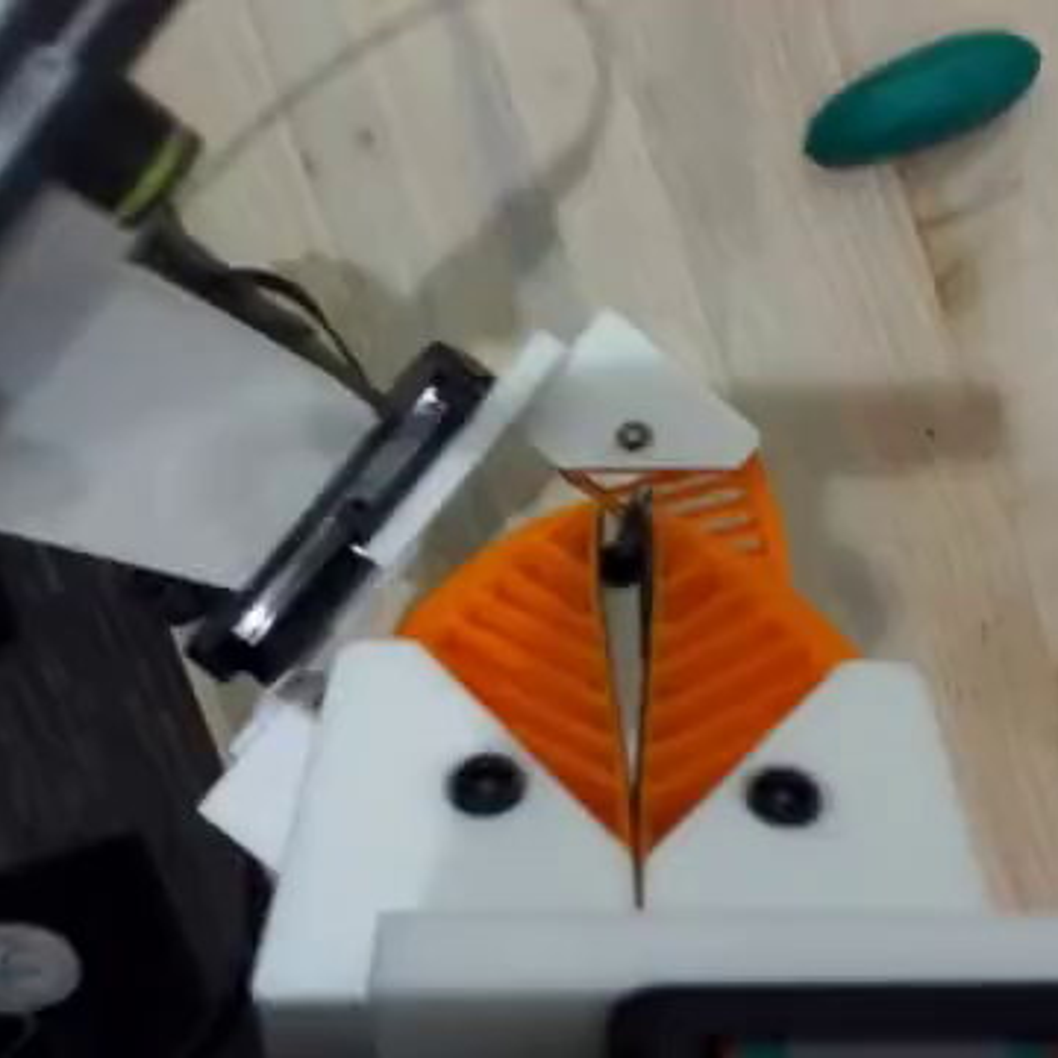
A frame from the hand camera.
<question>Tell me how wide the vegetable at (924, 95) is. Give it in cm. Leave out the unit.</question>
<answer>3.5</answer>
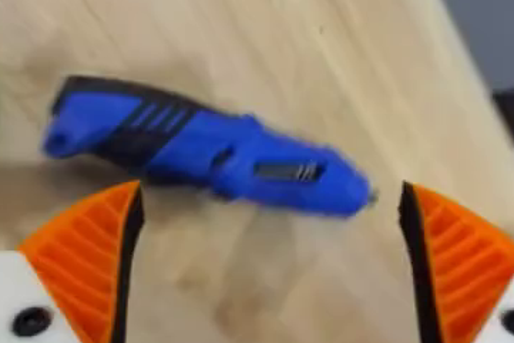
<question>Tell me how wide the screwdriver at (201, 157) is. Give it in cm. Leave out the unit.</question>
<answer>4.6</answer>
